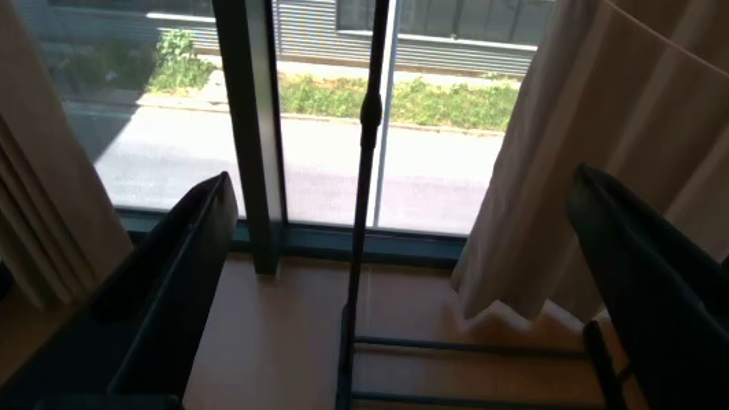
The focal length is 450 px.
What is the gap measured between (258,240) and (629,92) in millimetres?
1007

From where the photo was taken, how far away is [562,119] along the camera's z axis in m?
0.918

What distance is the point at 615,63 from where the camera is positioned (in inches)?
32.82

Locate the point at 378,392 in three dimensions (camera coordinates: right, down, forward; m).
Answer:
(0.038, 0.511, 1.216)

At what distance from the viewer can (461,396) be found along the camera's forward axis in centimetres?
122.3

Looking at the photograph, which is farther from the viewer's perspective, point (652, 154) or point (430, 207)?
point (430, 207)

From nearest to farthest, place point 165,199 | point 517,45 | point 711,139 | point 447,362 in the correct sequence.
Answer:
point 711,139 < point 517,45 < point 447,362 < point 165,199

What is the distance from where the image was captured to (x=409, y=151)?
51.54 inches

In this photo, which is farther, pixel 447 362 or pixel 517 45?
pixel 447 362

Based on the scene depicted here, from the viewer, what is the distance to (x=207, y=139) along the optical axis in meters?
1.326

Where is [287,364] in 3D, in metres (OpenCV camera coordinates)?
(-0.218, 0.446, 1.255)

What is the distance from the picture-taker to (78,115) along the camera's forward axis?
1.298 m

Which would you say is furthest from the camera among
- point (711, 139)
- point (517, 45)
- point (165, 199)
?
point (165, 199)

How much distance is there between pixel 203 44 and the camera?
114.0cm

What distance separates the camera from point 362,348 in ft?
4.265

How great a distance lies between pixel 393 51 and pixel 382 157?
0.329m

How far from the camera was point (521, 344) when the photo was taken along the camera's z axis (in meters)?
1.348

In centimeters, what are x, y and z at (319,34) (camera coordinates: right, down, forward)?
(-10.9, -41.3, 108.4)

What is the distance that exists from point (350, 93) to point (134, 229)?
0.844 metres

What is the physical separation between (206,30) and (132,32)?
7.25 inches

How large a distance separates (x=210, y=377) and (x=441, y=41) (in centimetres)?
105.8

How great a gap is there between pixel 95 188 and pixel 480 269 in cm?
104.1
